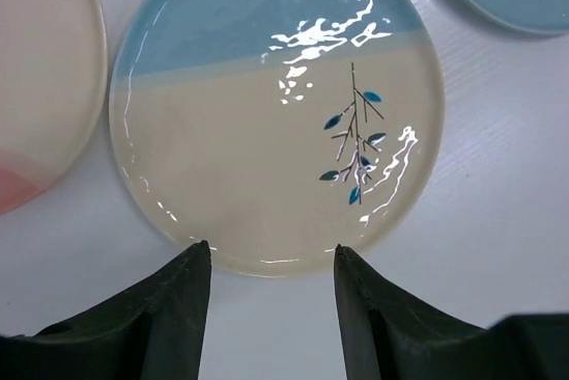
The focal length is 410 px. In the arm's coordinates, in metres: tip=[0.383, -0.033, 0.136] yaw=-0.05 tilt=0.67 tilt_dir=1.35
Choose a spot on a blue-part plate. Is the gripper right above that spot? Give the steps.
Blue-part plate: pixel (279, 110)
Spot straight below the gripper: (257, 193)
Gap right in the picture ≈ 0.014 m
Gap up in the picture ≈ 0.054 m
Picture right, in the arm's axes = (cos(yaw), sin(yaw)) = (cos(-0.05), sin(-0.05)) = (0.999, -0.050)
Picture up, in the arm's axes = (-sin(yaw), cos(yaw)) = (0.050, 0.999)
Move = gap right × picture right + gap up × picture up = 0.014 × (0.999, -0.050) + 0.054 × (0.050, 0.999) = (0.017, 0.053) m
Target = tip + move = (0.383, -0.033) + (0.017, 0.053) = (0.400, 0.020) m
Distance to move = √(0.017² + 0.053²) = 0.056 m
Lined up (within 0.02 m)? 0.056 ≥ 0.02, so no
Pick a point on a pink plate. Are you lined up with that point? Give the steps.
Pink plate: pixel (8, 90)
Spot straight below the gripper: (257, 193)
Gap right in the picture ≈ -0.139 m
Gap up in the picture ≈ 0.065 m
Picture right, in the arm's axes = (cos(yaw), sin(yaw)) = (cos(-0.05), sin(-0.05)) = (0.999, -0.050)
Picture up, in the arm's axes = (-sin(yaw), cos(yaw)) = (0.050, 0.999)
Move = gap right × picture right + gap up × picture up = -0.139 × (0.999, -0.050) + 0.065 × (0.050, 0.999) = (-0.136, 0.072) m
Target = tip + move = (0.383, -0.033) + (-0.136, 0.072) = (0.247, 0.039) m
Distance to move = √((-0.136)² + 0.072²) = 0.154 m
Lined up (within 0.02 m)? 0.154 ≥ 0.02, so no
